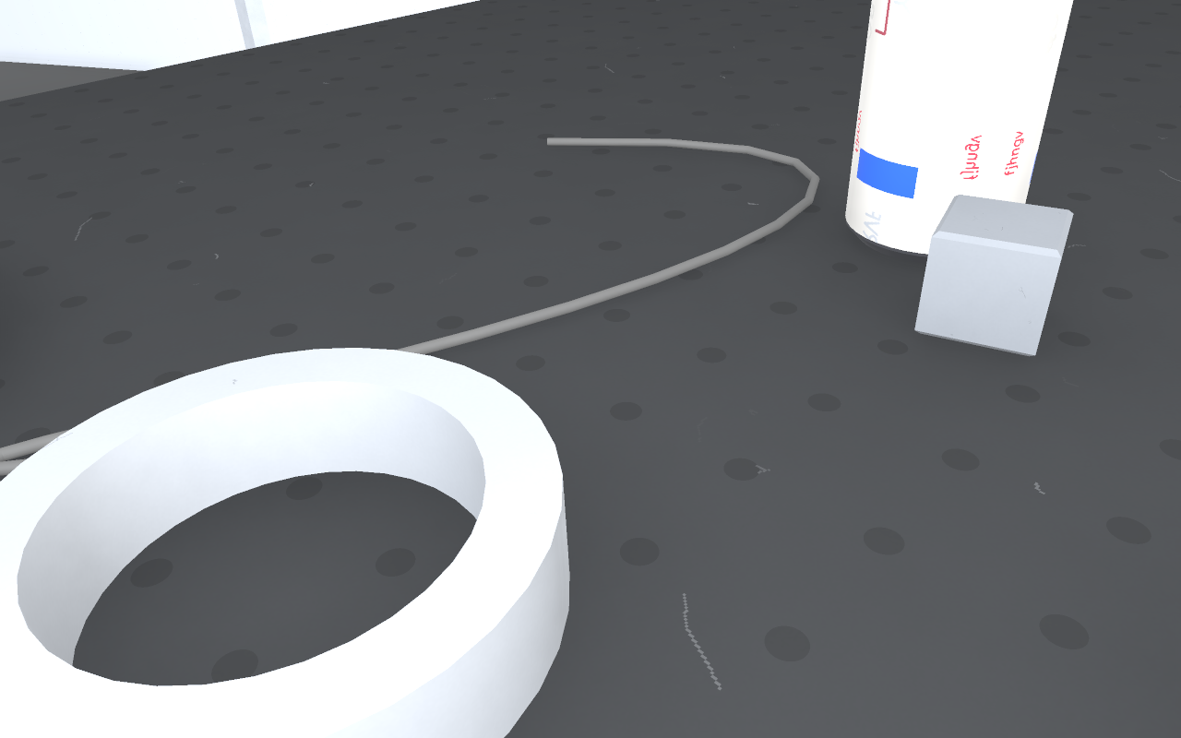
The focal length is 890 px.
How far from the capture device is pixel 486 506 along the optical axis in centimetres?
15.0

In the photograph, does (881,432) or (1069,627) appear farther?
(881,432)

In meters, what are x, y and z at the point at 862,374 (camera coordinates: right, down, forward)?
(0.068, 0.001, 0.223)

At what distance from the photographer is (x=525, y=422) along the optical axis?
0.170 metres

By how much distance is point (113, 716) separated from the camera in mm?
117

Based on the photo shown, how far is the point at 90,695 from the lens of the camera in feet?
0.394

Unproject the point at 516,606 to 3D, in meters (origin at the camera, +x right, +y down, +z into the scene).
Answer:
(-0.011, 0.035, 0.132)

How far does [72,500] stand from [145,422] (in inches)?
0.80

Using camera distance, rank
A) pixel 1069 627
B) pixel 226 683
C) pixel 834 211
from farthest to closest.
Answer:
pixel 834 211 > pixel 1069 627 > pixel 226 683

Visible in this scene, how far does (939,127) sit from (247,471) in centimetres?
20.2

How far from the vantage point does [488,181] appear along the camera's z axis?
34.9 cm

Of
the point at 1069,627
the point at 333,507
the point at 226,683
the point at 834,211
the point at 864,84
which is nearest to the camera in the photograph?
the point at 226,683

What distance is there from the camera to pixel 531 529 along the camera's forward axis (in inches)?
5.68

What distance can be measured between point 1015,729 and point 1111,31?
1.695ft

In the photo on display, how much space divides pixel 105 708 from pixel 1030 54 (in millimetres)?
253

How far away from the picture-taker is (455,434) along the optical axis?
17.5 centimetres

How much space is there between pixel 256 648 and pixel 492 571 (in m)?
0.051

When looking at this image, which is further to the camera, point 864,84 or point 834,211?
point 834,211

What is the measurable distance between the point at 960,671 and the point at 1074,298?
0.147 meters

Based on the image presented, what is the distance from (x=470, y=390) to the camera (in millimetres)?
180

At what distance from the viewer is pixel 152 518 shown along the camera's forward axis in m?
0.179

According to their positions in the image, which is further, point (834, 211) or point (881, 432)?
point (834, 211)

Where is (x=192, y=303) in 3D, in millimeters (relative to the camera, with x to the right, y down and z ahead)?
(-121, -20, 270)
